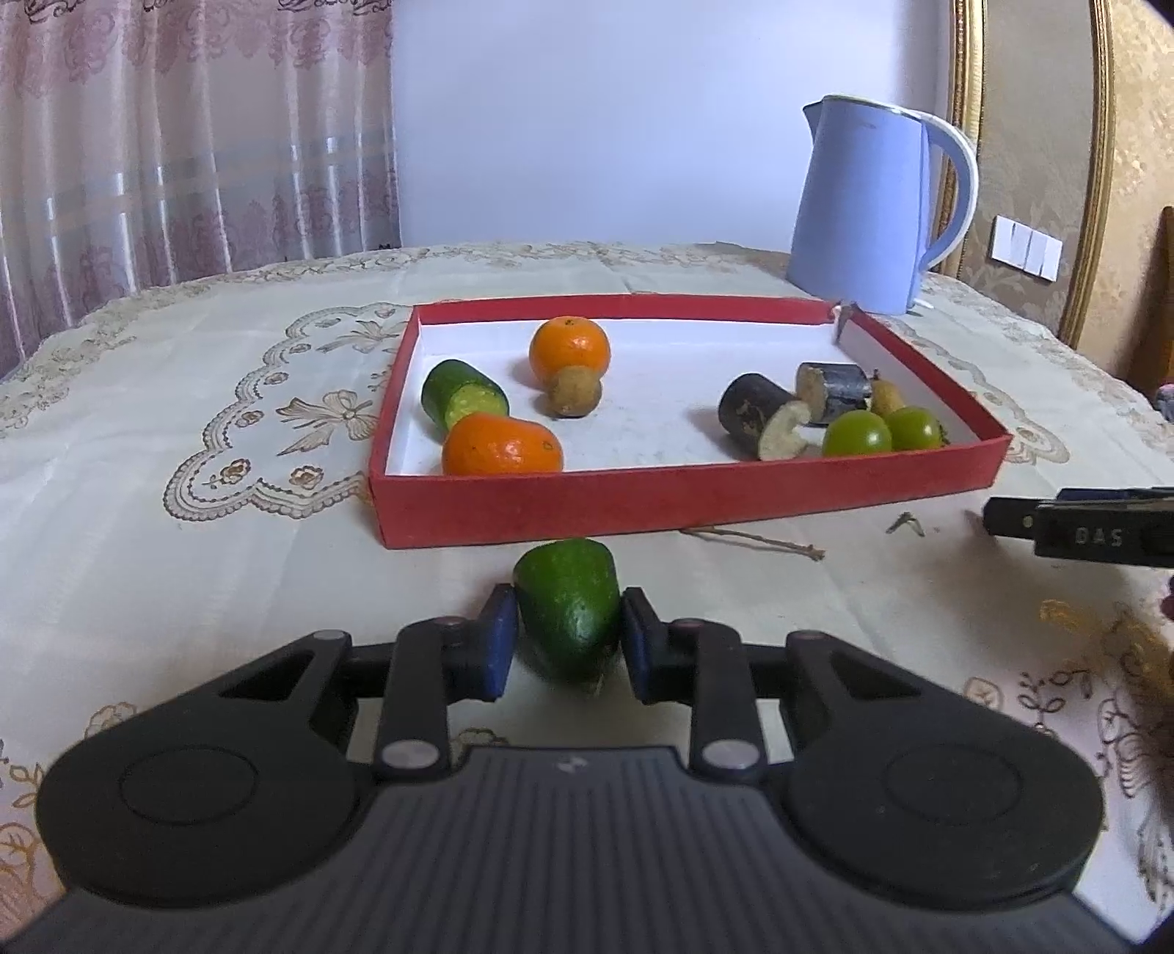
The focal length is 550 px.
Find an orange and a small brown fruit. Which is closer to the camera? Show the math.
Orange: pixel (483, 442), depth ≈ 19.1 cm
Small brown fruit: pixel (577, 389), depth ≈ 26.4 cm
Compare the depths: 19.1 < 26.4
Closer to the camera: orange
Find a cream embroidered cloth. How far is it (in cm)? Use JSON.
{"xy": [185, 514], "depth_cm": 20.4}
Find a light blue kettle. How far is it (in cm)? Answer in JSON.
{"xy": [862, 246], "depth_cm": 47.4}
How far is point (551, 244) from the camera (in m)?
0.629
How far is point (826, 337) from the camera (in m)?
0.380
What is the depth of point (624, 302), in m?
0.349
